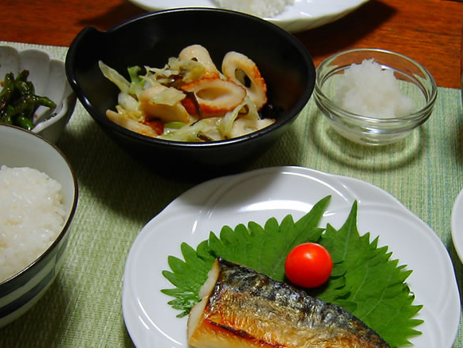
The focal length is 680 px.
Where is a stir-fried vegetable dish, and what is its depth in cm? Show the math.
Position in the image: (190, 97)
Opposite edges: (107, 110), (265, 96)
Size in pixels = sqrt((265 - 107)**2 + (110 - 96)**2) = 159 px
Actual size ~ 10.4 cm
Depth = focal length * actual size / size in pixels = 680 * 10.4 / 159 = 44.5 cm
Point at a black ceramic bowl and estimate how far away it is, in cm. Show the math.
Position in the image: (170, 41)
Opposite edges: (68, 73), (314, 82)
Size in pixels = sqrt((314 - 68)**2 + (82 - 73)**2) = 246 px
Actual size ~ 16.7 cm
Depth = focal length * actual size / size in pixels = 680 * 16.7 / 246 = 46.2 cm
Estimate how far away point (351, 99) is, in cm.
47.4
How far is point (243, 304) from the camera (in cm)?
36.9
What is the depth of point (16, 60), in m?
0.472
